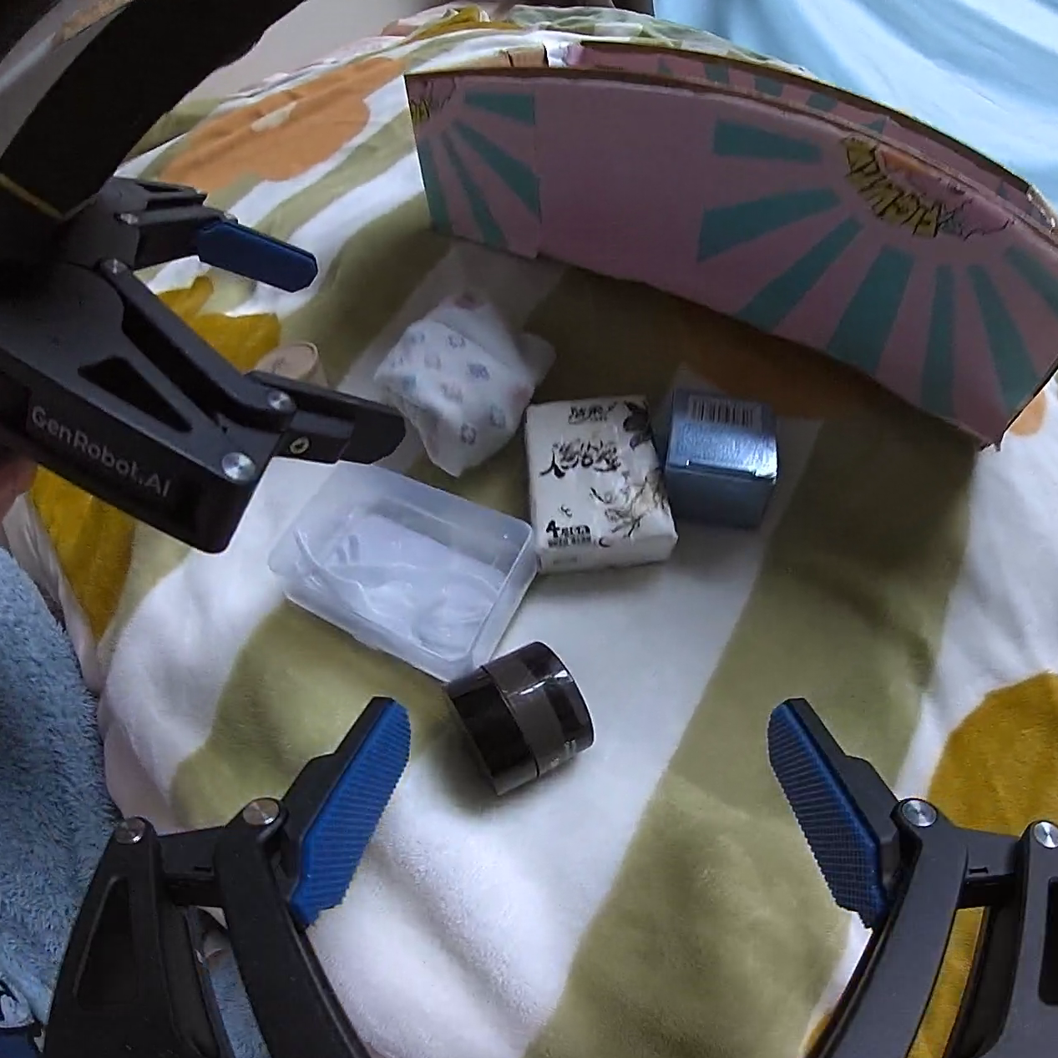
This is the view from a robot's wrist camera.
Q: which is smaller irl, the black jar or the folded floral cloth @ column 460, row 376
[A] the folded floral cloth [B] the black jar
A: [B] the black jar
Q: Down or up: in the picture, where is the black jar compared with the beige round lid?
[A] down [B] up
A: [A] down
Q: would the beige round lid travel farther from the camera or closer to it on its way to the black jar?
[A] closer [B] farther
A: [A] closer
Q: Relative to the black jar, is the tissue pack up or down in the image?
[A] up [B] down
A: [A] up
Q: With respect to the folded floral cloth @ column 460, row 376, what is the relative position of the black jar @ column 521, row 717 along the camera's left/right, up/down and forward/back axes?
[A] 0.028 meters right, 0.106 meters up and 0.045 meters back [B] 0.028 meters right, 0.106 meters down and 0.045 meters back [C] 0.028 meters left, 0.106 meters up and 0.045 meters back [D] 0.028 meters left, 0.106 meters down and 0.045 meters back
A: [B] 0.028 meters right, 0.106 meters down and 0.045 meters back
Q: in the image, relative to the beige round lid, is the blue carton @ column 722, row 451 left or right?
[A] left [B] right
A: [B] right
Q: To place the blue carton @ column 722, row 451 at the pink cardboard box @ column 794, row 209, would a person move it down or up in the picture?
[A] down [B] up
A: [B] up
